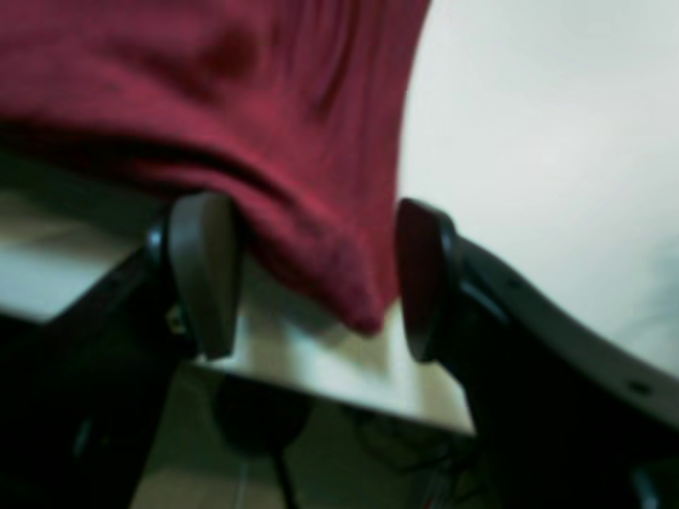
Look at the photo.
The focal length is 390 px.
I want to know how far the spot at pixel (x=304, y=172) is from the camera.
[a] 3.2 cm
[b] 12.5 cm
[c] 5.1 cm
[d] 7.9 cm
[b]

camera to the spot at pixel (x=32, y=207) distance pls
[a] 6.6 cm
[b] 11.1 cm
[b]

Not the pixel distance, the real one: how far is the spot at pixel (x=531, y=70) from the spot at pixel (x=470, y=283)?
[a] 24.7 cm
[b] 13.1 cm
[b]

Is the spot at pixel (x=351, y=489) out past 60 cm from the camera?
[a] Yes
[b] No
[a]

Is the spot at pixel (x=190, y=307) further away from the camera than the spot at pixel (x=531, y=70)?
[a] No
[b] Yes
[a]

Estimate the camera's range to the spot at pixel (x=470, y=283).
[a] 1.4 cm
[b] 4.4 cm
[c] 2.5 cm
[d] 7.8 cm
[d]

Estimate depth: the spot at pixel (x=434, y=410).
[a] 29.3 cm
[b] 9.2 cm
[c] 52.4 cm
[d] 16.4 cm
[d]

